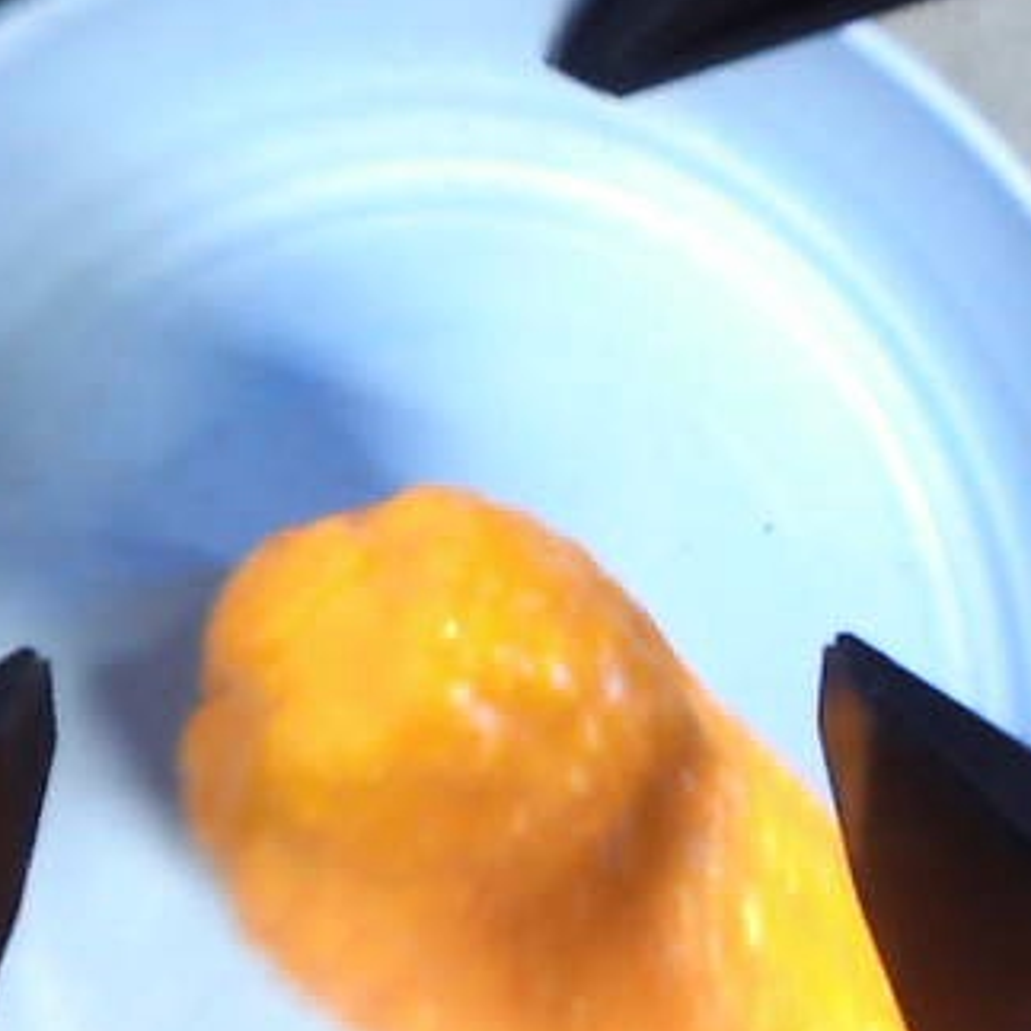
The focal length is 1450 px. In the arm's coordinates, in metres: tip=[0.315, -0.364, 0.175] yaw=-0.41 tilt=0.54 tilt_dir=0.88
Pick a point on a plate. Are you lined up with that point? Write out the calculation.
Plate: at (244, 234)
Where the gripper would land: (439, 675)
Error right in the picture ≈ -0.017 m
Error up in the picture ≈ 0.052 m
Picture right, in the arm's axes = (cos(yaw), sin(yaw)) = (cos(-0.41), sin(-0.41)) = (0.917, -0.399)
Picture up, in the arm's axes = (-sin(yaw), cos(yaw)) = (0.399, 0.917)
Move = error right × picture right + error up × picture up = -0.017 × (0.917, -0.399) + 0.052 × (0.399, 0.917) = (0.005, 0.054) m
New position = tip + move = (0.315, -0.364) + (0.005, 0.054) = (0.320, -0.310) m
Length of the move = √(0.005² + 0.054²) = 0.054 m
Lined up (within 0.02 m)? 0.054 ≥ 0.02, so no
